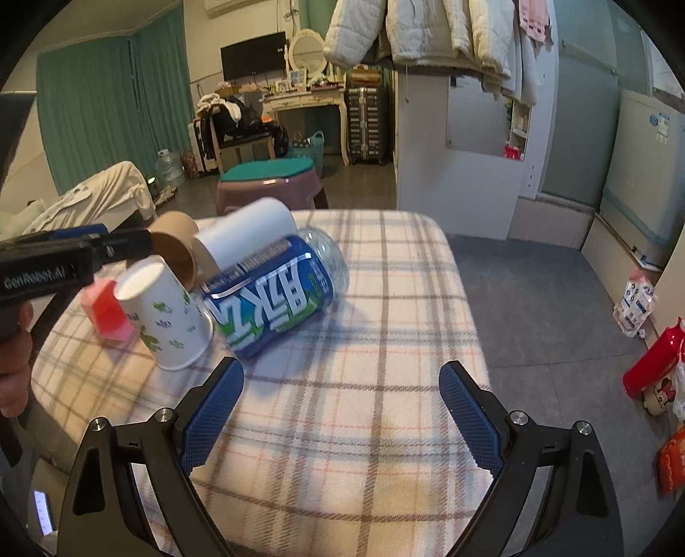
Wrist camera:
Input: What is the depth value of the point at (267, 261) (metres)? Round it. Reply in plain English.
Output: The camera is separated from the point at (267, 261) by 0.18 metres.
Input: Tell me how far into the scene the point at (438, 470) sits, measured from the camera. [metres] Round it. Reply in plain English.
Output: The point at (438, 470) has a depth from the camera of 0.13 metres.
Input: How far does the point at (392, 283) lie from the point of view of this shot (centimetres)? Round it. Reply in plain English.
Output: The point at (392, 283) has a depth from the camera of 25 centimetres.
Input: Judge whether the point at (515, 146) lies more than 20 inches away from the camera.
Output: yep
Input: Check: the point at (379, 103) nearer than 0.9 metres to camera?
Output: nope
